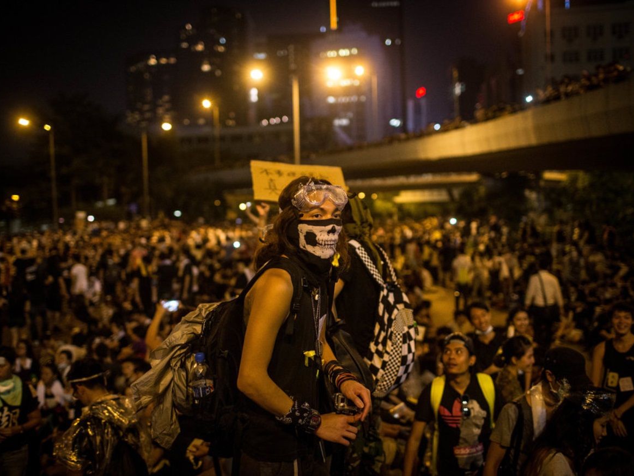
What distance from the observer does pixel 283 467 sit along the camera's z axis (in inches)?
91.0

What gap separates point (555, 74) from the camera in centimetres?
6898

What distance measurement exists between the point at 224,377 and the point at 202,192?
49878mm

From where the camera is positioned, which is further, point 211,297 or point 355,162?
point 355,162

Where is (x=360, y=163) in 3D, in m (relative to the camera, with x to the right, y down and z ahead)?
(3.23, -5.55, 37.96)

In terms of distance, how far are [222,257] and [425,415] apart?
13244mm

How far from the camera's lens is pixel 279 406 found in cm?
214

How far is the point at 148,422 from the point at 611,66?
16.2m

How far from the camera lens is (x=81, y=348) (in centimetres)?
723

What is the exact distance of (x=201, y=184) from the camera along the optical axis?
169ft

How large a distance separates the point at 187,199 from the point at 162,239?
33485mm

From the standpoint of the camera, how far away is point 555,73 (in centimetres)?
6911

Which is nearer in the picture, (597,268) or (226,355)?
(226,355)

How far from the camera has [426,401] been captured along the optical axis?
3.53m

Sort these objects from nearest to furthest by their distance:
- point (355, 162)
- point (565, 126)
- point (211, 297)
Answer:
point (211, 297) → point (565, 126) → point (355, 162)

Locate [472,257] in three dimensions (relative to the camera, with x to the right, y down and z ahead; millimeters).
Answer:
(4407, 540, 14426)

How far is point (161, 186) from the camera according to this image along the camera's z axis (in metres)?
49.9

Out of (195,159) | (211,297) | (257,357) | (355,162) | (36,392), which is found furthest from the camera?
(195,159)

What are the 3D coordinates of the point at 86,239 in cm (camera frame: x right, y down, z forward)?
(-1062, 8, 2321)

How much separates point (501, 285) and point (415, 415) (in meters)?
11.0

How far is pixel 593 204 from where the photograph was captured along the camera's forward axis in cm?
1991

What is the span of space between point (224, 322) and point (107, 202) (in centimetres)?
5676

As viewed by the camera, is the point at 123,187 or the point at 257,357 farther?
the point at 123,187
